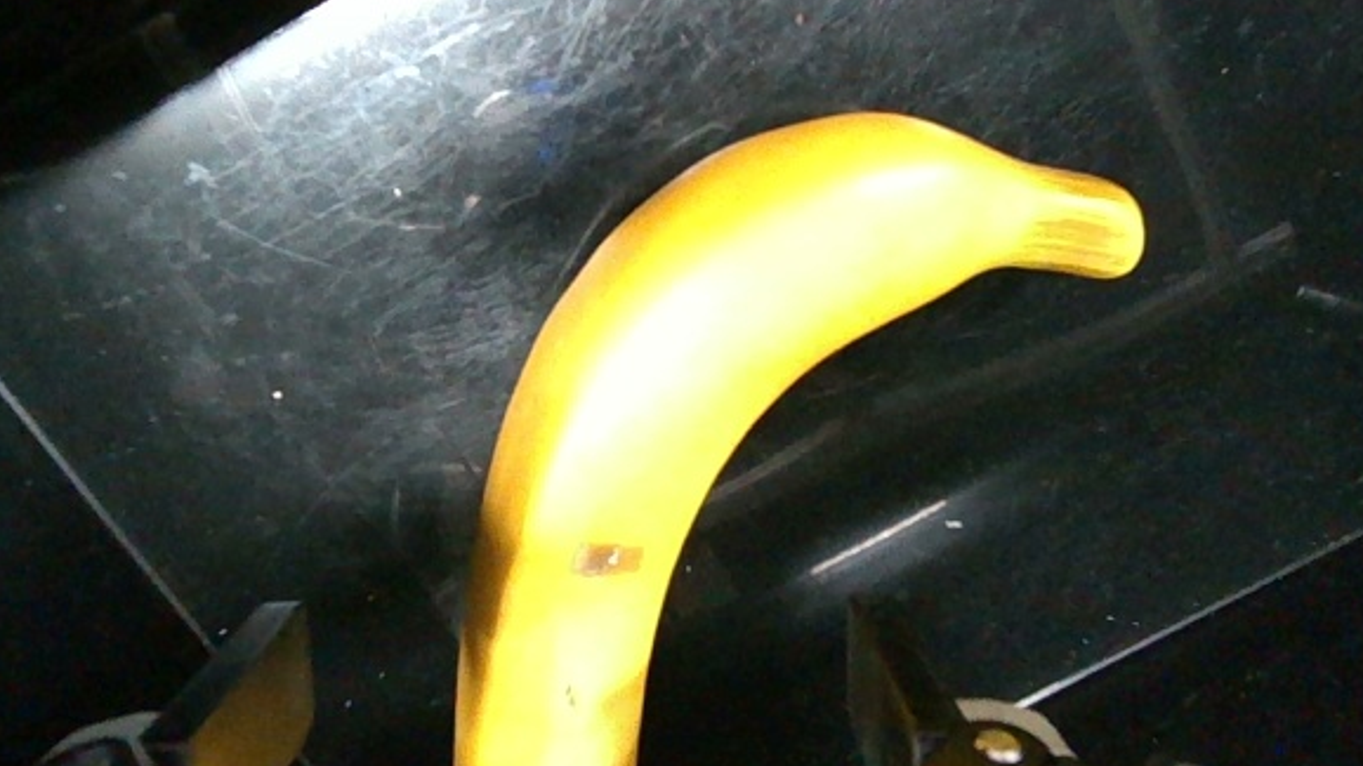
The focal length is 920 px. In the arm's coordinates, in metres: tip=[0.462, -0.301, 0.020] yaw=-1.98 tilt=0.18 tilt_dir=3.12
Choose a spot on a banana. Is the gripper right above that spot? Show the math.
Banana: pixel (729, 312)
Going straight down, the gripper lands at: (584, 619)
Error right in the image ≈ 0.025 m
Error up in the image ≈ 0.059 m
Image right, in the arm's axes = (cos(yaw), sin(yaw)) = (cos(-1.98), sin(-1.98)) = (-0.398, -0.917)
Image up, in the arm's axes = (-sin(yaw), cos(yaw)) = (0.917, -0.398)
Move = error right × image right + error up × image up = 0.025 × (-0.398, -0.917) + 0.059 × (0.917, -0.398) = (0.044, -0.046) m
New position = tip + move = (0.462, -0.301) + (0.044, -0.046) = (0.506, -0.347) m
Length of the move = √(0.044² + (-0.046)²) = 0.064 m
Lined up (within 0.02 m)? 0.064 ≥ 0.02, so no
